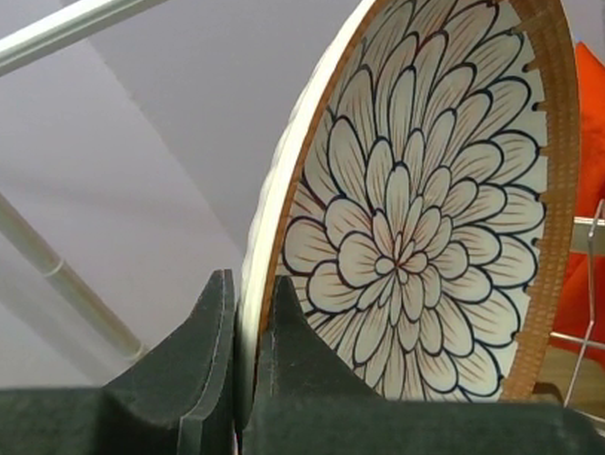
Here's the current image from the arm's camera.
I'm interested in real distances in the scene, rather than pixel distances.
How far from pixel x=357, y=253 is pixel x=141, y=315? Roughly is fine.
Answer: 21 in
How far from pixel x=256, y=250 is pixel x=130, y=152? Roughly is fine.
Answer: 25 in
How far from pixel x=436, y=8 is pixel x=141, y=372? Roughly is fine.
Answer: 6 in
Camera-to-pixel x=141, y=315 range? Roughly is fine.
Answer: 27 in
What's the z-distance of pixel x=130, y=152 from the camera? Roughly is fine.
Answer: 28 in
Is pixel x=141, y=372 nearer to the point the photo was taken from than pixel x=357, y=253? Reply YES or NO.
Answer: YES
